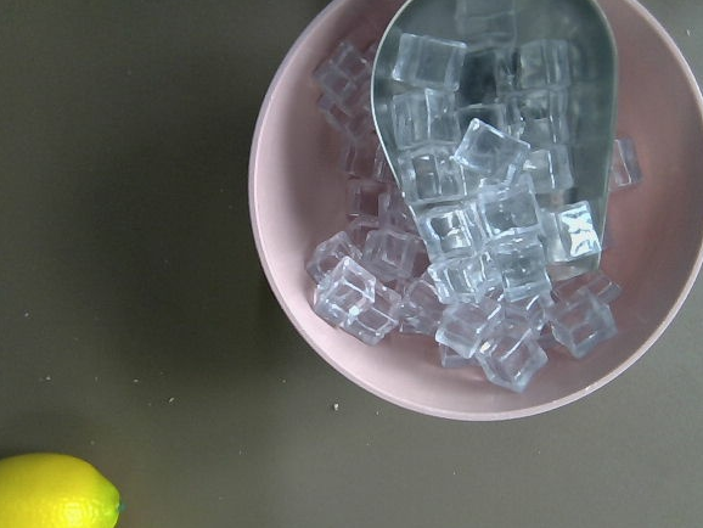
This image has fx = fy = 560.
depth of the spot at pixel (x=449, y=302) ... 262 mm
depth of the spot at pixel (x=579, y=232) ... 243 mm
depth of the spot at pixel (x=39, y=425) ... 343 mm
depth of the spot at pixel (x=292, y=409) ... 344 mm
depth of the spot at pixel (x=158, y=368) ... 342 mm
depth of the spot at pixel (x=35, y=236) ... 335 mm
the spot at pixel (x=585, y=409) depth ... 346 mm
